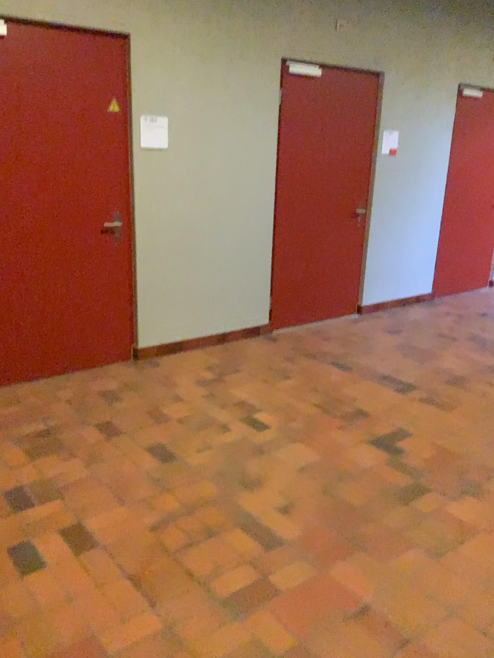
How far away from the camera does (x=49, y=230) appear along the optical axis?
3.78 meters

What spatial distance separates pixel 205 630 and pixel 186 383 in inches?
85.4

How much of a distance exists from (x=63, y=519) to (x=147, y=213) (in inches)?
92.0

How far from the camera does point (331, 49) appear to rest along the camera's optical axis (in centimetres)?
474

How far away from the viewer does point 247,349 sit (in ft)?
15.0

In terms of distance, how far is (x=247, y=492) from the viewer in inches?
107

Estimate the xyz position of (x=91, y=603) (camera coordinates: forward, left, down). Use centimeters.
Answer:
(204, 53, 94)

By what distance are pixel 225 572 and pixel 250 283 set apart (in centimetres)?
299

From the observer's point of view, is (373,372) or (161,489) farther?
(373,372)

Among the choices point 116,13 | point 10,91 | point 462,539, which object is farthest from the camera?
point 116,13

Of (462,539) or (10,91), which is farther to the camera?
(10,91)

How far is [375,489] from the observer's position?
2836 millimetres

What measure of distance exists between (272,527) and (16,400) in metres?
1.99

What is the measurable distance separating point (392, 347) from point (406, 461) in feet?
5.54

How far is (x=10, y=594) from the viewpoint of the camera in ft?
6.77

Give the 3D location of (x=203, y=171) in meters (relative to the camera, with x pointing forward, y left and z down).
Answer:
(4.35, 0.32, -1.15)

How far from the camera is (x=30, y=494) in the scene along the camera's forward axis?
2640 mm

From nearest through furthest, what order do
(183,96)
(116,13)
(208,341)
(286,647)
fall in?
(286,647) → (116,13) → (183,96) → (208,341)

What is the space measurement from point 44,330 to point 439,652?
2984 mm

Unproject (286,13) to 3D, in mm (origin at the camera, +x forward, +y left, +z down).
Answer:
(4429, -297, -2358)

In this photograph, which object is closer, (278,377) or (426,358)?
(278,377)

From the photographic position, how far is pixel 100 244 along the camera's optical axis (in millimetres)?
4022

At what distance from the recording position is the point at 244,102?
443 cm
